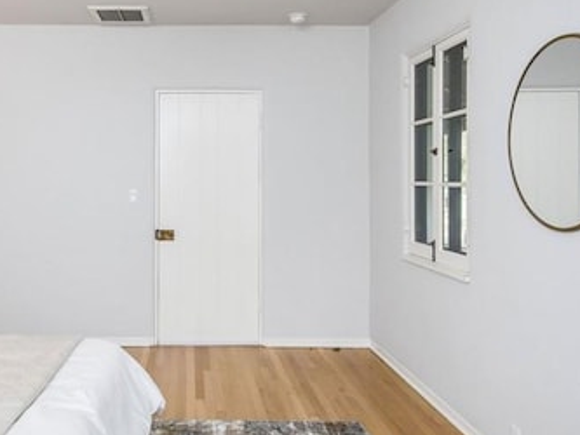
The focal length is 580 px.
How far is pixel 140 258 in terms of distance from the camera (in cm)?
449

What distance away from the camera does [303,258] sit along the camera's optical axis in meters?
4.75

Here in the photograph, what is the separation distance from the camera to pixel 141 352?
438cm

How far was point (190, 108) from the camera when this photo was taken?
4514mm

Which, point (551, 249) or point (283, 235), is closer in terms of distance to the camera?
point (551, 249)

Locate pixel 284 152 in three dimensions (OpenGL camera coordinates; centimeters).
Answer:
(-6, 53, -466)

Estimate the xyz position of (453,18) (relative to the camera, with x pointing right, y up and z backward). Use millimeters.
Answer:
(882, 1108, -3337)

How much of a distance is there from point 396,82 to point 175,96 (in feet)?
5.48

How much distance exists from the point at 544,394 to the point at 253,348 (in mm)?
2420

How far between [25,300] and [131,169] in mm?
1343

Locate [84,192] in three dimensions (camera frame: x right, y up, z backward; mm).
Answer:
(-1638, 197, -4383)

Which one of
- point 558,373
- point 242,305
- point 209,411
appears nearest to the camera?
point 558,373

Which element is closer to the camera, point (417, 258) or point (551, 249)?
point (551, 249)

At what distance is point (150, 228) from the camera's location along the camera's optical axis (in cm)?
450

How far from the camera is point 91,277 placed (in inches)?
174

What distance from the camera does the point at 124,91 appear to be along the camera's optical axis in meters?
4.39

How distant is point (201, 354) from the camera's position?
443cm

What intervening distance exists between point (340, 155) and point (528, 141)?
2194mm

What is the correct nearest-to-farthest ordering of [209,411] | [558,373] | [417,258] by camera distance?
[558,373]
[209,411]
[417,258]

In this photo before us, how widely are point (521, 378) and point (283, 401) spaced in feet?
4.50

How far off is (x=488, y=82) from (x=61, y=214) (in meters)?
3.14

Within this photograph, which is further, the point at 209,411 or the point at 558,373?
the point at 209,411

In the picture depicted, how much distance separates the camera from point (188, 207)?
15.0 ft
